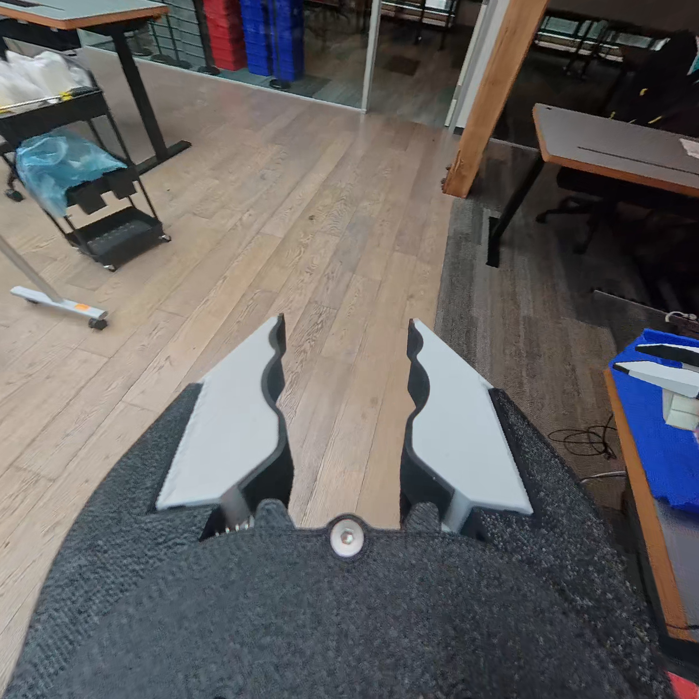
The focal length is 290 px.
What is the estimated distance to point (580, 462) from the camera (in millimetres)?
1210

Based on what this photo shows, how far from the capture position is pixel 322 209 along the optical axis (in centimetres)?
205.1

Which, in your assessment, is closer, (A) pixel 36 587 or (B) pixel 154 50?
(A) pixel 36 587

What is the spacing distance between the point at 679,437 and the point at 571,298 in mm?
1638

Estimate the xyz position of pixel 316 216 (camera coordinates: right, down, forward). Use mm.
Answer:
(-224, -906, 1992)

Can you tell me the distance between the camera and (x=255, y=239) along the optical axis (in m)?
1.79

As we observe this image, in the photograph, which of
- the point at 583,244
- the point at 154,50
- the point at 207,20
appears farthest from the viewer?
the point at 154,50

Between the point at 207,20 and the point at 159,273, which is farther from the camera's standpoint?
the point at 207,20

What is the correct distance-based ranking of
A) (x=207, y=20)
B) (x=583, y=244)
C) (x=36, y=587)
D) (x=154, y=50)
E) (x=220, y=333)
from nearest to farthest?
1. (x=36, y=587)
2. (x=220, y=333)
3. (x=583, y=244)
4. (x=207, y=20)
5. (x=154, y=50)

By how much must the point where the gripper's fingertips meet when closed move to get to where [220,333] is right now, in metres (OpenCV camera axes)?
(-0.606, -0.061, 1.222)

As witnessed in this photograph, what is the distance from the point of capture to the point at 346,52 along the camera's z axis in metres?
2.89

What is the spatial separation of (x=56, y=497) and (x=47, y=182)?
1.17 metres

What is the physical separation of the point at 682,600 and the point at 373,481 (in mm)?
780

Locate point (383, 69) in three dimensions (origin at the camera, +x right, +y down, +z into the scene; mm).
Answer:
(484, -4027, 4215)

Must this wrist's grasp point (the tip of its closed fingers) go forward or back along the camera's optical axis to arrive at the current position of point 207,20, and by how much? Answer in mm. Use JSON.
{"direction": "forward", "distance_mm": 3087}

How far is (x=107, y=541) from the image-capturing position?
0.178 feet

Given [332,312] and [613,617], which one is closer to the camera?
[613,617]

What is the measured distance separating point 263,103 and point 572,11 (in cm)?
272.9

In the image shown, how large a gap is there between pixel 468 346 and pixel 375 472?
0.80 metres

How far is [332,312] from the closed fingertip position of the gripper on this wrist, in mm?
1379

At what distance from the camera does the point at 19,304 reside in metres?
1.35

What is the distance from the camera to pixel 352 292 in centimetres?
161.5

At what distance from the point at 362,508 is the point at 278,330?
1062 millimetres

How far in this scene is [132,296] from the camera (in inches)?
56.94

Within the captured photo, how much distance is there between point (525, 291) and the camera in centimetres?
178.2

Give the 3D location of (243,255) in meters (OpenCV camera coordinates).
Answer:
(-0.616, -0.547, 1.697)

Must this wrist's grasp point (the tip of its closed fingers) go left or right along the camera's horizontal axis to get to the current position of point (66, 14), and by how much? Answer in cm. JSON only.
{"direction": "left", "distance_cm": 140.6}
